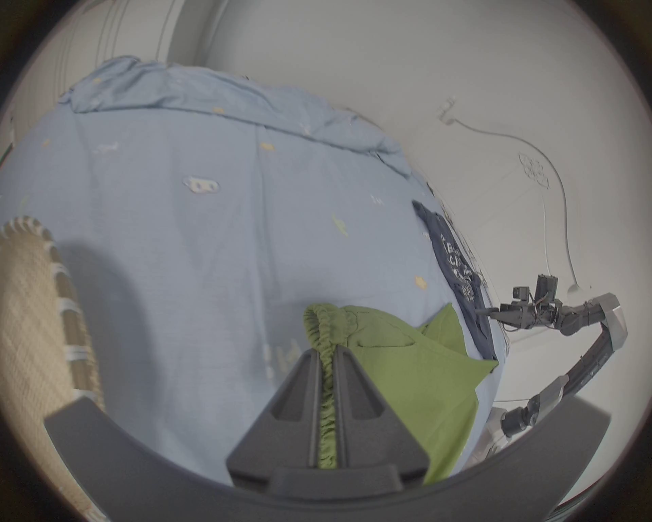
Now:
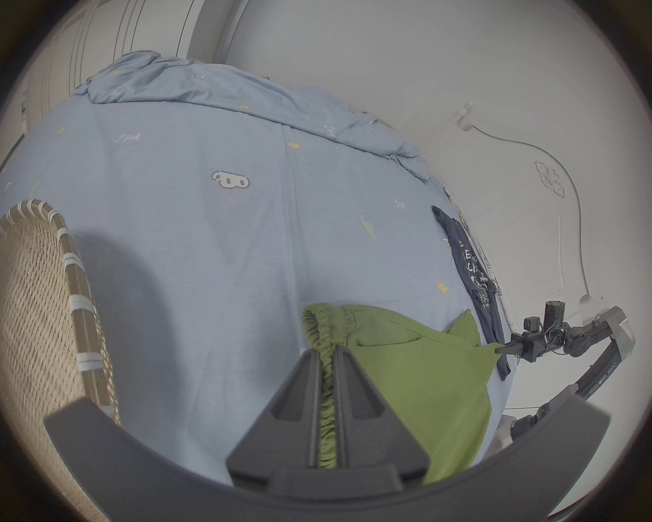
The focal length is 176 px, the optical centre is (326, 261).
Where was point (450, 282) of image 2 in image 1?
[429, 276]
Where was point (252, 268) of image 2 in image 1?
[220, 270]
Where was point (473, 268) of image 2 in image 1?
[455, 262]
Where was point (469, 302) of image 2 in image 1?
[451, 295]
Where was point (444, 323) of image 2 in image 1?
[422, 317]
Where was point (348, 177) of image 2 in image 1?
[322, 175]
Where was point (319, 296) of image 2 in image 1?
[284, 294]
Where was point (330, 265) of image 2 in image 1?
[298, 263]
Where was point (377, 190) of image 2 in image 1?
[353, 186]
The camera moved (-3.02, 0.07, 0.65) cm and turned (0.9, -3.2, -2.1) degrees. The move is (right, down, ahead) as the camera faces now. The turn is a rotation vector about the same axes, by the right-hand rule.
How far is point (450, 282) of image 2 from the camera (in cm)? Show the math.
In image 1: (429, 276)
Lens distortion: too large to triangulate
Depth by eye ~ 38.6 cm
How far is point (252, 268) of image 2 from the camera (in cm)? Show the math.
In image 1: (220, 270)
Lens distortion: too large to triangulate
Depth by eye ~ 17.2 cm
